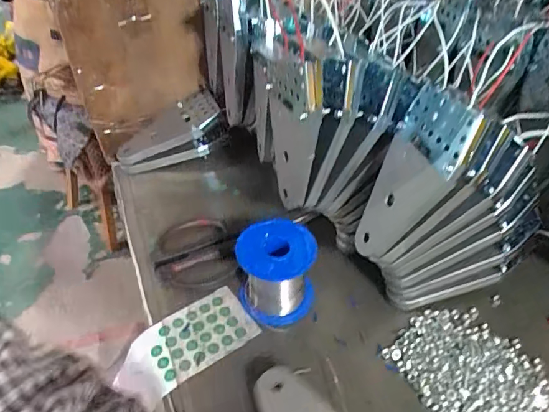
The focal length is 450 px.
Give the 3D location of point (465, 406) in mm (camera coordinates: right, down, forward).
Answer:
(136, 143, 317)

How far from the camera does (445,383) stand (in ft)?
1.079

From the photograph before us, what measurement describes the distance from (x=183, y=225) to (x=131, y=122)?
0.179 meters

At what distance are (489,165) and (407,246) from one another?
8.4 cm

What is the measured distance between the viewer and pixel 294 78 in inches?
11.99

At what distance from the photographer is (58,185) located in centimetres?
192.1

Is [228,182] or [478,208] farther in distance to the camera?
[228,182]

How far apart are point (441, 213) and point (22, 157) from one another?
7.373 feet

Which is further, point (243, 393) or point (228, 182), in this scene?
point (228, 182)

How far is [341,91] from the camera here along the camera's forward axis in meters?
0.315

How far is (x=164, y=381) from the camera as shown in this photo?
0.347 m

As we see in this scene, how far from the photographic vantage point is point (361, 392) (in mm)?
337

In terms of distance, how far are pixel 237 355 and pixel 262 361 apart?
22mm

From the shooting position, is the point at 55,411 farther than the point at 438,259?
No

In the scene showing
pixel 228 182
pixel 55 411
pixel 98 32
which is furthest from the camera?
pixel 228 182

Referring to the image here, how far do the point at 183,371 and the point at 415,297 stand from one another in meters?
0.202

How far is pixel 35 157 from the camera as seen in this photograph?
210.4cm

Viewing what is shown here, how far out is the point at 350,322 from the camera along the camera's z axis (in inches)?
14.91

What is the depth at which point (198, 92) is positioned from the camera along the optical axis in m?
0.562

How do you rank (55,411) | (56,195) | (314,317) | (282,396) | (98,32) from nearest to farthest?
1. (55,411)
2. (282,396)
3. (314,317)
4. (98,32)
5. (56,195)

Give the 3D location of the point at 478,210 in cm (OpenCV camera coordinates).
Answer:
(15.0, 0.3, 32.7)

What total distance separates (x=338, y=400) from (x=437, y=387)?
7.3cm

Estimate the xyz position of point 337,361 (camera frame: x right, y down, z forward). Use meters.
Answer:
(0.050, 0.124, 0.356)
